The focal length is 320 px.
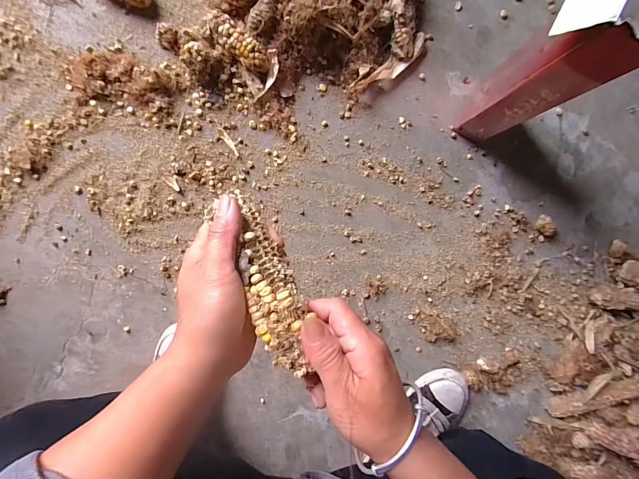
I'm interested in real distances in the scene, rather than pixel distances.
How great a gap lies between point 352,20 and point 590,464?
0.836 m

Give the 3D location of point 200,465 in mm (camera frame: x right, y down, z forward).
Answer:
(-194, 367, 522)

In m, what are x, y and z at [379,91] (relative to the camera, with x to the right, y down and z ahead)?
(0.098, -0.240, 0.523)

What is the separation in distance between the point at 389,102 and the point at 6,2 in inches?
24.10

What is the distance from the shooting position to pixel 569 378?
0.545 m

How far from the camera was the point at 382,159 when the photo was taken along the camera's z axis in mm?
530

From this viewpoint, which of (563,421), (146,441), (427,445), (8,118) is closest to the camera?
(146,441)

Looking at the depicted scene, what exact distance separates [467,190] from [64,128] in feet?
2.150

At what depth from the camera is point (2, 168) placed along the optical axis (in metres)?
0.503

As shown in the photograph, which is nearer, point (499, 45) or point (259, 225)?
point (259, 225)

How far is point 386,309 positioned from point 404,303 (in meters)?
0.032

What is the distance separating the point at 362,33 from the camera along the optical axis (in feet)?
1.594

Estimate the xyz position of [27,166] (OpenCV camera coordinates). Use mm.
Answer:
(-454, -113, 501)

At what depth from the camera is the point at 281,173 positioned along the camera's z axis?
52.5 cm

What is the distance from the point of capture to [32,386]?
1.730 ft

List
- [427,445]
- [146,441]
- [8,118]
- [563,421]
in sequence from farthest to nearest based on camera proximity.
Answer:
1. [563,421]
2. [8,118]
3. [427,445]
4. [146,441]

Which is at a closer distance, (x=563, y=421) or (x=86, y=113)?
(x=86, y=113)

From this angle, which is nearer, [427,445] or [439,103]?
[427,445]

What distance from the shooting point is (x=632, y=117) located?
0.536 meters

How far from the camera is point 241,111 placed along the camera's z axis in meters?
0.514

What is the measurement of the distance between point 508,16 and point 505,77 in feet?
0.640

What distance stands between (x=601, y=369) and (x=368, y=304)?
1.276 ft

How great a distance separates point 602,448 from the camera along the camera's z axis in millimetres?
545
